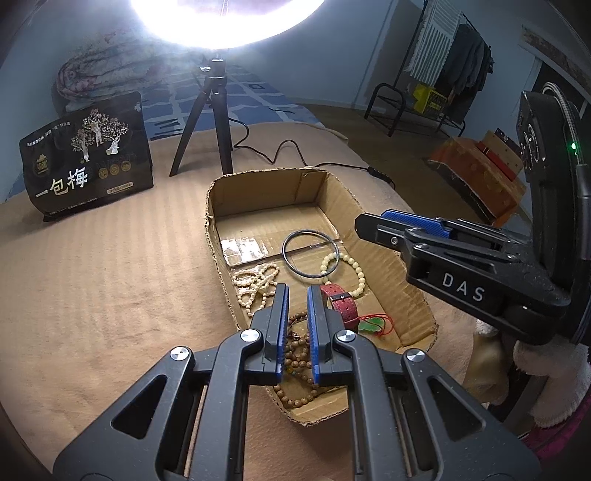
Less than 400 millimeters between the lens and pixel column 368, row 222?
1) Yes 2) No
1
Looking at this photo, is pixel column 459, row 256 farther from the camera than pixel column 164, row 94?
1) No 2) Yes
1
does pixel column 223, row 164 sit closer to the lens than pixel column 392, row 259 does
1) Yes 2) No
2
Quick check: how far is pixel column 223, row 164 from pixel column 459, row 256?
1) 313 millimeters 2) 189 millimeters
1
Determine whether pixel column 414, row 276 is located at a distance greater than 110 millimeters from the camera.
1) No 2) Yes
1
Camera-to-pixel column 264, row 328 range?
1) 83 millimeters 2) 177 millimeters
1
